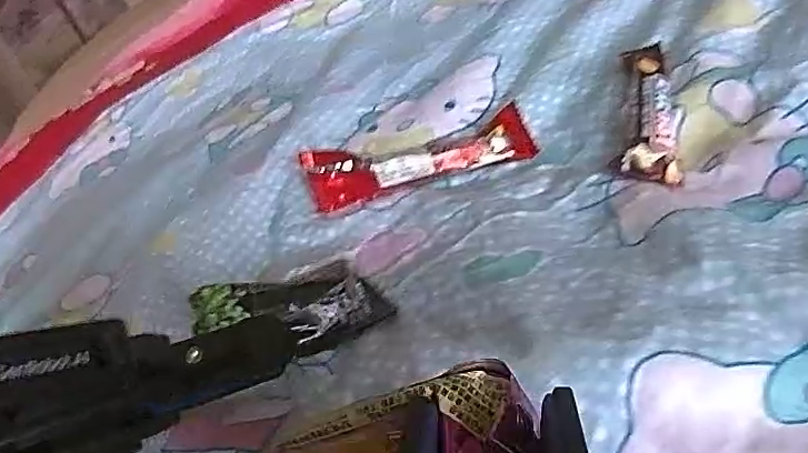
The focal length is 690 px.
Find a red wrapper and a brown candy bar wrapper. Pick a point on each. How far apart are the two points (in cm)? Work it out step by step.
Red wrapper: pixel (341, 180), depth ≈ 32.8 cm
Brown candy bar wrapper: pixel (649, 160), depth ≈ 26.8 cm
Difference in the image plane ≈ 13.6 cm
Depth difference = 32.8 - 26.8 = 6.0 cm
Distance = √(difference in the image plane² + depth difference²) = √(13.6² + 6.0²) = 14.9 cm
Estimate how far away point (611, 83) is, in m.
0.323
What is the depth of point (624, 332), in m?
0.193
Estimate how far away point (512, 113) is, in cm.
32.5
